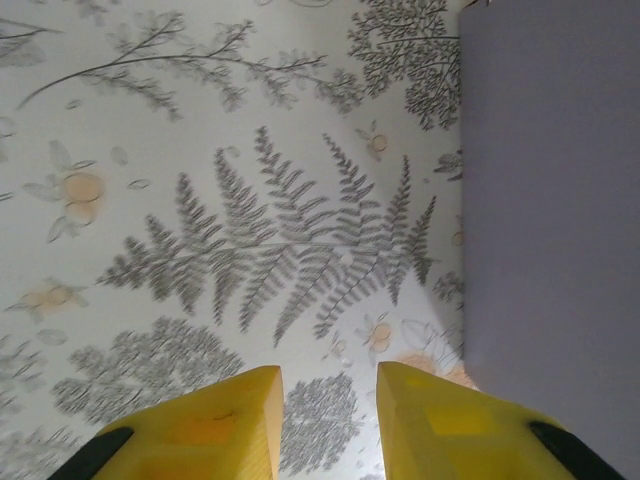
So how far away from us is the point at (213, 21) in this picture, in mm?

The camera sees the point at (213, 21) at a depth of 147 millimetres.

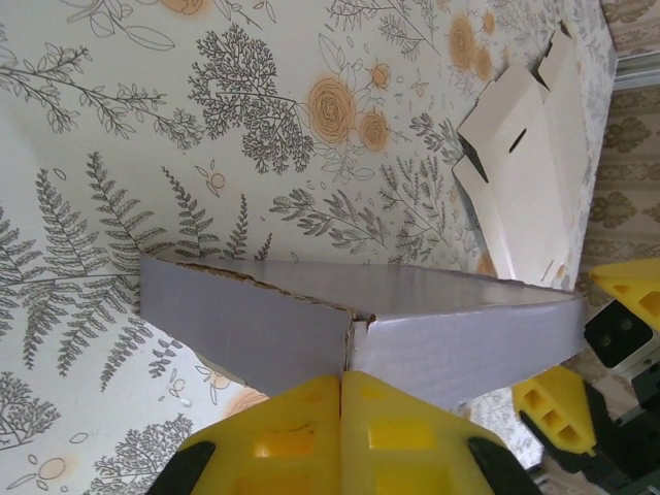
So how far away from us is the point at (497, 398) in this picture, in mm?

The camera sees the point at (497, 398) at a depth of 493 millimetres.

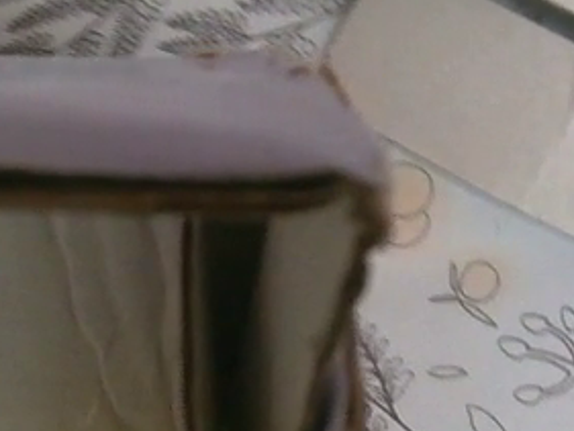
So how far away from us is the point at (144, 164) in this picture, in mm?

The camera sees the point at (144, 164) at a depth of 100 millimetres.

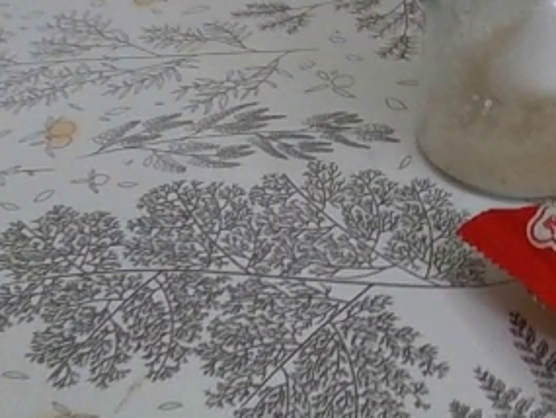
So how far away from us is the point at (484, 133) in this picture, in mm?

The camera sees the point at (484, 133) at a depth of 227 millimetres.

